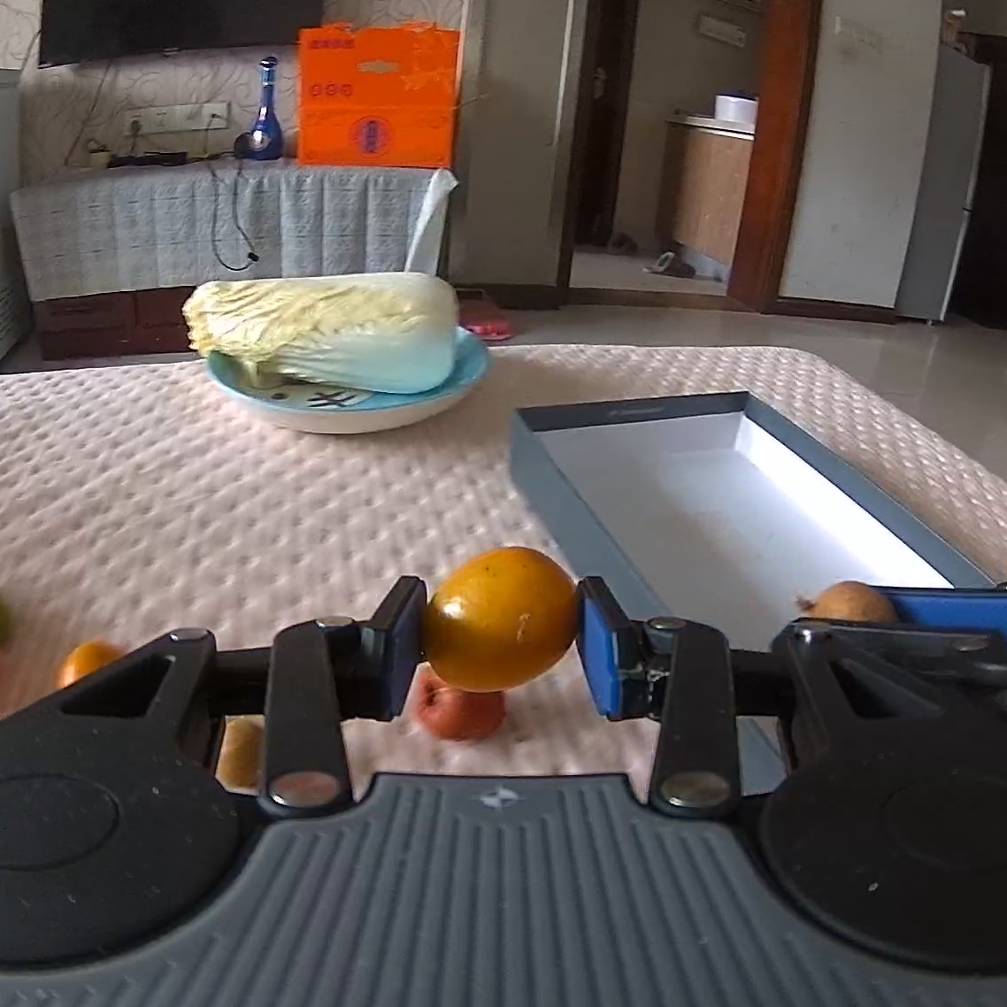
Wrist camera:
Operator: how wide is the cabbage at pixel (368,332), more than 10 centimeters?
Robot: No
Operator: Planning a pinch grasp on the small orange at pixel (501,619): how wide is it? In cm, please.
Robot: 3.7
Operator: How far is the small orange at pixel (501,619) from where the picture was taken? In cm, please.
Robot: 13.6
Operator: What depth does the camera see the blue plate at pixel (319,416) at? In cm, please.
Robot: 38.7
